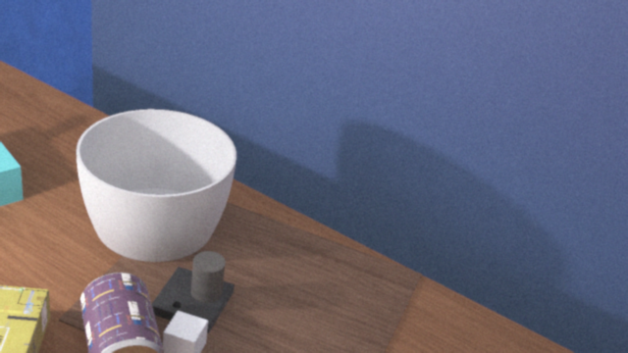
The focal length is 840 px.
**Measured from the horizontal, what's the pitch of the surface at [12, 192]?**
approximately 90 degrees

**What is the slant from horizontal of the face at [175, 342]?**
approximately 90 degrees

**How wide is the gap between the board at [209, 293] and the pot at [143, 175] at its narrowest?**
approximately 0.9 in

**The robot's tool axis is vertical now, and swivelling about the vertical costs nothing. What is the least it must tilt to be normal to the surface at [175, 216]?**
approximately 85 degrees

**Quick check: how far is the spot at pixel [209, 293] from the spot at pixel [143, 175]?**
approximately 10.1 in

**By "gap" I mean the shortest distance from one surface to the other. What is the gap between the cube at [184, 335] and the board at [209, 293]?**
approximately 0.6 in

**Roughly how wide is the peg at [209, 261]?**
approximately 1.5 in

